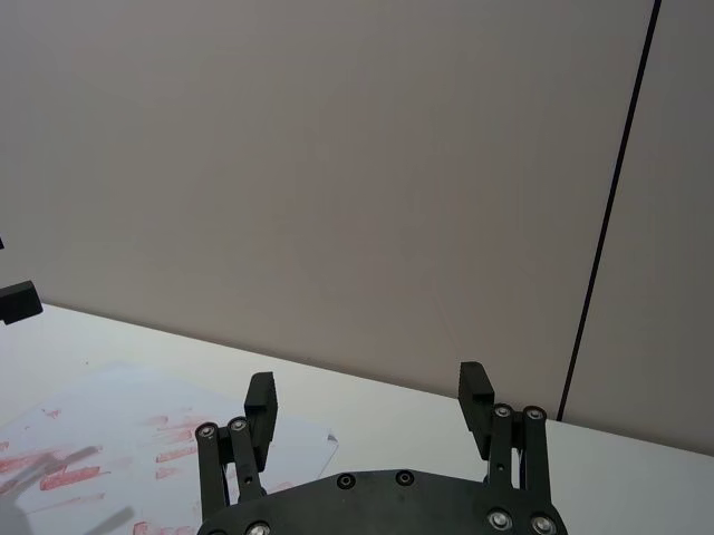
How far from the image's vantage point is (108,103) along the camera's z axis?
0.48 m

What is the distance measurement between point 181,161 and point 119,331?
0.831 feet

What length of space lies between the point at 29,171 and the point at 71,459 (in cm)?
39.2

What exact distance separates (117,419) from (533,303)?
41.3cm

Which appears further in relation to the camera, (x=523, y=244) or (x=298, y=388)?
(x=298, y=388)

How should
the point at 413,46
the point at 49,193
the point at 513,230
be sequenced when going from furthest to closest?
the point at 49,193 > the point at 513,230 > the point at 413,46

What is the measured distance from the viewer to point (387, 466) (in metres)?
0.39

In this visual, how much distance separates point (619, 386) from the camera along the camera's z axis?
1.327 ft

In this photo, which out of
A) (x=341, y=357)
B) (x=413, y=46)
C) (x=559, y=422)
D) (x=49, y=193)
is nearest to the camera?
(x=413, y=46)

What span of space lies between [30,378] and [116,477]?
0.20 meters

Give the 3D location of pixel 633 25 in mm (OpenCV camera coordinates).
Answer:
(190, -166, 297)

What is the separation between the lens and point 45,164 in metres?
0.55

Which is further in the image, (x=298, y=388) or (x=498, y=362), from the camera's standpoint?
(x=298, y=388)

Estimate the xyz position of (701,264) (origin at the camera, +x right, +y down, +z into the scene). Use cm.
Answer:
(27.1, -0.3, 34.0)

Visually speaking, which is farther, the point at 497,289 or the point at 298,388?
the point at 298,388

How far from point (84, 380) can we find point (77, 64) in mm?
347

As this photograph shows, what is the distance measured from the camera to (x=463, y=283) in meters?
0.42

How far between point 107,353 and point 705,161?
61.7 cm

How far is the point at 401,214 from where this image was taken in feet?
1.35

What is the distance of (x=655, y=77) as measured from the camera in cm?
30.3

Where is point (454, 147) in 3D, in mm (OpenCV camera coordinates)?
(85, -102, 371)

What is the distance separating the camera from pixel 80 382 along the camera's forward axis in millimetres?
476

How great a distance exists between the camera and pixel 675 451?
40.4 cm
